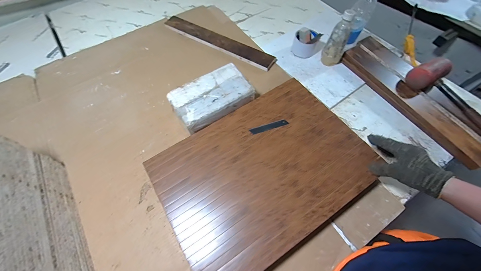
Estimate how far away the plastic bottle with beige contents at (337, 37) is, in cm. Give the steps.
Edges: (351, 9), (325, 65)
Physical size ≈ 19.4 cm
Size in the image = sqrt((351 - 325)^2 + (65 - 9)^2) = 62 px
Focal length ≈ 210 px
Depth = focal length * physical size / size in the image = 210 * 19.4 / 62 = 65.7 cm
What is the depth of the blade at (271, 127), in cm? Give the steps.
Edges: (250, 132), (287, 121)
Physical size ≈ 9.8 cm
Size in the image = sqrt((287 - 250)^2 + (132 - 121)^2) = 39 px
Depth = focal length * physical size / size in the image = 210 * 9.8 / 39 = 52.8 cm
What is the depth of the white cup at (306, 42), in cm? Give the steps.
Edges: (311, 29), (299, 57)
Physical size ≈ 10.4 cm
Size in the image = sqrt((311 - 299)^2 + (57 - 29)^2) = 30 px
Depth = focal length * physical size / size in the image = 210 * 10.4 / 30 = 72.8 cm
